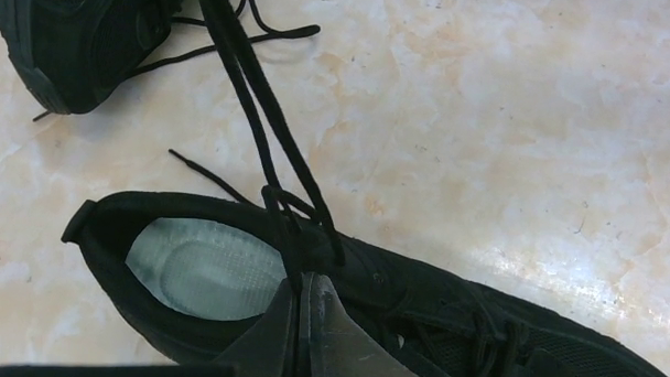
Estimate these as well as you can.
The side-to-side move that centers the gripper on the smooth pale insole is 4.8 centimetres left.
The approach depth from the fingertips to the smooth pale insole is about 5.5 centimetres.
